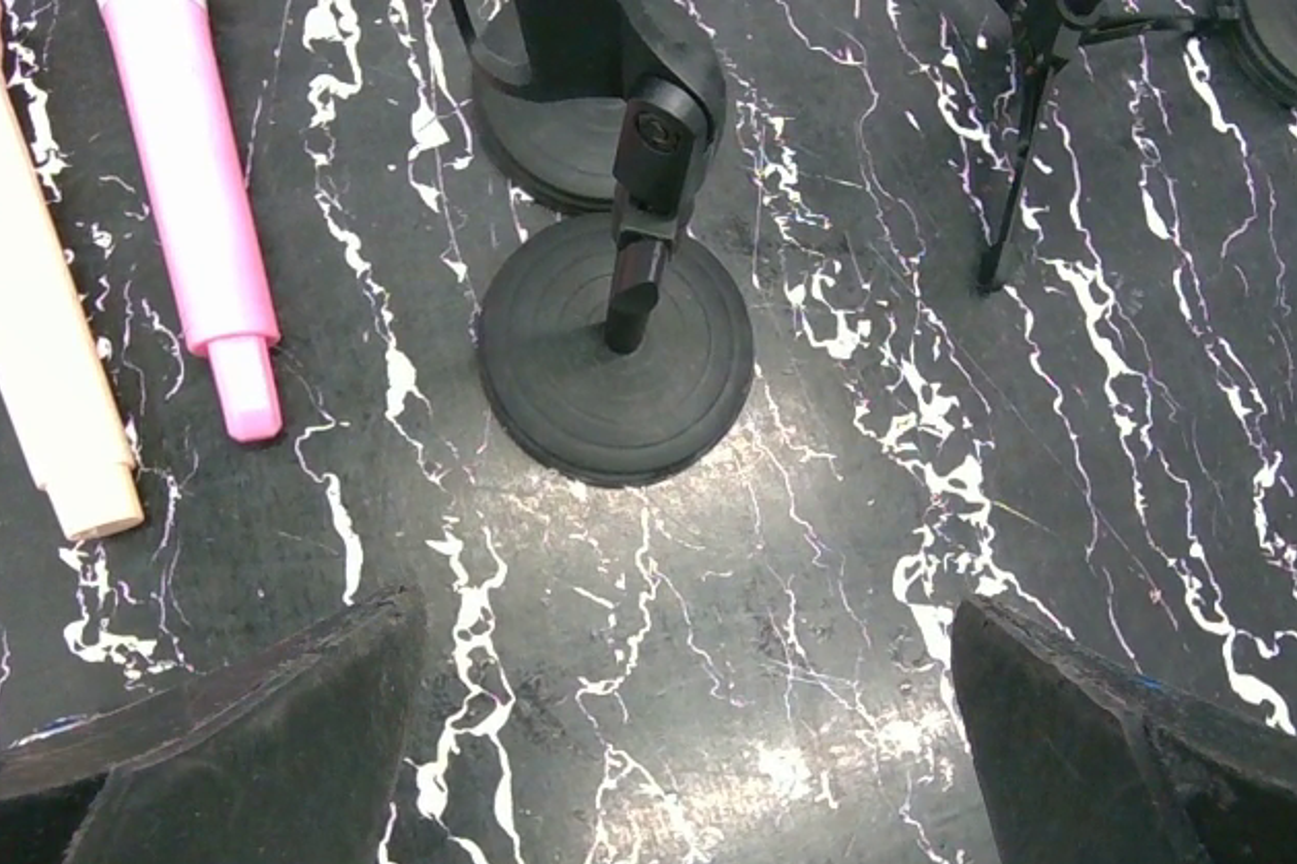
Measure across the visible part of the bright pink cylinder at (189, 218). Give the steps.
Physical size ~ 3.3 cm
Edges: (157, 227), (249, 203)
Size in the image = sqrt((249 - 157)**2 + (227 - 203)**2) = 95 px
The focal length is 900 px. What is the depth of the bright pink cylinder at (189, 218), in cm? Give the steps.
Depth = focal length * physical size / size in the image = 900 * 3.3 / 95 = 31.3 cm
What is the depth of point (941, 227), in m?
0.418
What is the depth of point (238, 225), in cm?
33.2
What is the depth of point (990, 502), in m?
0.406
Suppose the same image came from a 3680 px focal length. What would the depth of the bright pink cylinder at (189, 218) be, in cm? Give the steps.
Depth = focal length * physical size / size in the image = 3680 * 3.3 / 95 = 127.8 cm
